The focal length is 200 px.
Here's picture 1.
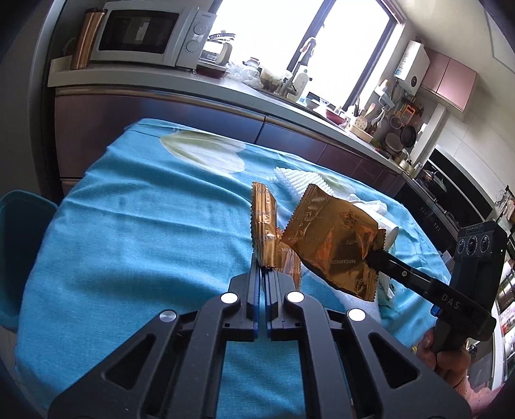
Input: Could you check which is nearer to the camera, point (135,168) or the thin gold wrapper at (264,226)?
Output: The thin gold wrapper at (264,226).
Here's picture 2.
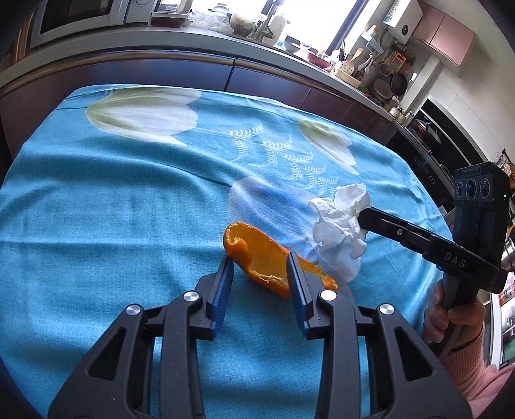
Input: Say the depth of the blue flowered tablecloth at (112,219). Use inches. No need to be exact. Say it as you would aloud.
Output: Four inches.
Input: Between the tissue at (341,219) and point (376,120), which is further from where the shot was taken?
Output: Point (376,120).
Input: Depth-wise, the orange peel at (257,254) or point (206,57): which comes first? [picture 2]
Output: The orange peel at (257,254).
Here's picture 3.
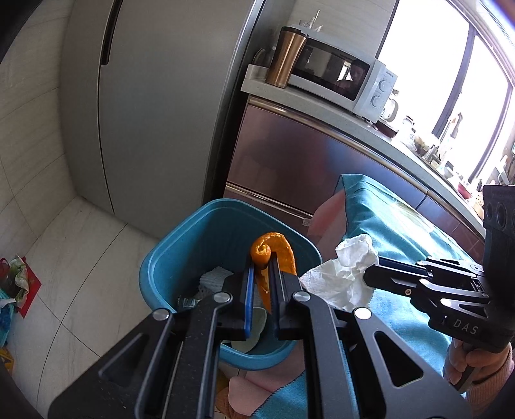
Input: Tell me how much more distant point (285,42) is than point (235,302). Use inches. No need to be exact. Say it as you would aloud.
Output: Thirteen inches.
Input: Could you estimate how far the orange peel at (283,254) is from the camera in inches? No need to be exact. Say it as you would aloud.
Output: Five inches.
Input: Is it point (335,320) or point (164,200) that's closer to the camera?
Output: Point (335,320).
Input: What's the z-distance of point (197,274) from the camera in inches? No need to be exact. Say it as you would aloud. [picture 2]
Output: Five inches.
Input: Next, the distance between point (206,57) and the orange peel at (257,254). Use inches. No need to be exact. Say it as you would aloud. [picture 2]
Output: Twenty inches.
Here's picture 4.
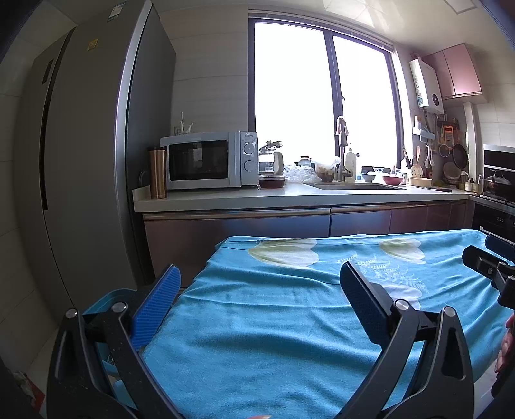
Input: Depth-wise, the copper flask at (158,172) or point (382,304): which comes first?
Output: Point (382,304).
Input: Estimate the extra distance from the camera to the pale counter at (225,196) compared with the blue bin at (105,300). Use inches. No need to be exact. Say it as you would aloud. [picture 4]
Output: Sixteen inches.
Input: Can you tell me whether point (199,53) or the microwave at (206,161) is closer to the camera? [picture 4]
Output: The microwave at (206,161).
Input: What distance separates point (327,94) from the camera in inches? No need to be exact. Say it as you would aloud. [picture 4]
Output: Fifty inches.
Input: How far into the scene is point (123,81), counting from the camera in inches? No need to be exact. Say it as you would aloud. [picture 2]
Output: Twelve inches.
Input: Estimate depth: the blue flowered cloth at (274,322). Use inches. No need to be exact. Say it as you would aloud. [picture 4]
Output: Nine inches.
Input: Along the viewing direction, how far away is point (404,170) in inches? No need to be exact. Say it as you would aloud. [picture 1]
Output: Sixty-one inches.
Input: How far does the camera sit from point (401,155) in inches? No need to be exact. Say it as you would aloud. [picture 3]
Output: Twenty inches.
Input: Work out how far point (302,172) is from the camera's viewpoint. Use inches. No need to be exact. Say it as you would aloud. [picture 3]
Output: Twenty-four inches.
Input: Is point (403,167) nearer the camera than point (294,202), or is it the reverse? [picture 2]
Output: Point (294,202).
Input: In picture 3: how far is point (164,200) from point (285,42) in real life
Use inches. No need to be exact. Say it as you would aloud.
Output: Twenty-seven inches.
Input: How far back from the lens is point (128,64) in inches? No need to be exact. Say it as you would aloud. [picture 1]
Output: Seventeen inches.
